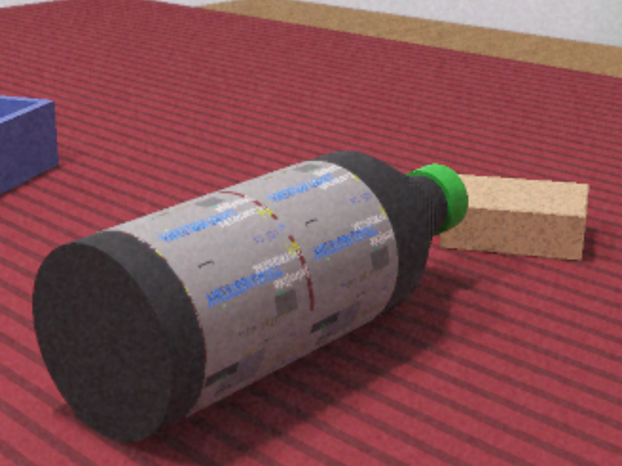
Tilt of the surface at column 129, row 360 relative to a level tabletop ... 90 deg
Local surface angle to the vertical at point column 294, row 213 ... 57 deg
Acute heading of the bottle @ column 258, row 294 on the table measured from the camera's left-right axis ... 51 deg
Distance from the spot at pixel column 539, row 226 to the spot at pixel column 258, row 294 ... 20.2 centimetres
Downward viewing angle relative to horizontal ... 20 deg
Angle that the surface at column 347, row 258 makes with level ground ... 71 deg
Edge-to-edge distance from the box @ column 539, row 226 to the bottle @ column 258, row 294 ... 2.4 centimetres
